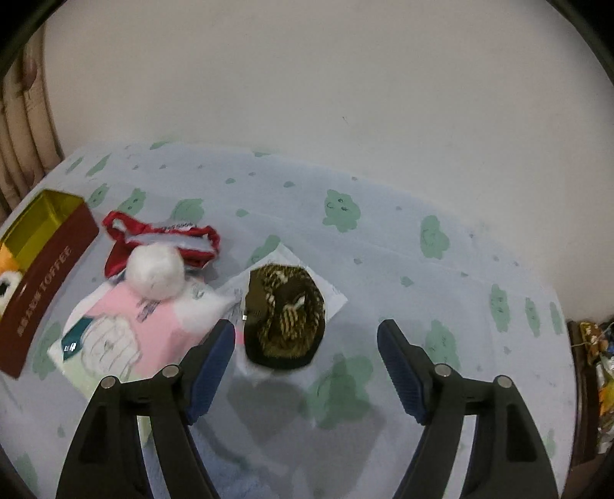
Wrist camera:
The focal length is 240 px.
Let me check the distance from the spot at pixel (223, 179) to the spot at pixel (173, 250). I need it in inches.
7.0 inches.
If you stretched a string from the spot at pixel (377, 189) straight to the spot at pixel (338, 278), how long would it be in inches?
6.4 inches.
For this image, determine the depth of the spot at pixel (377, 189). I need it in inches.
12.2 inches.
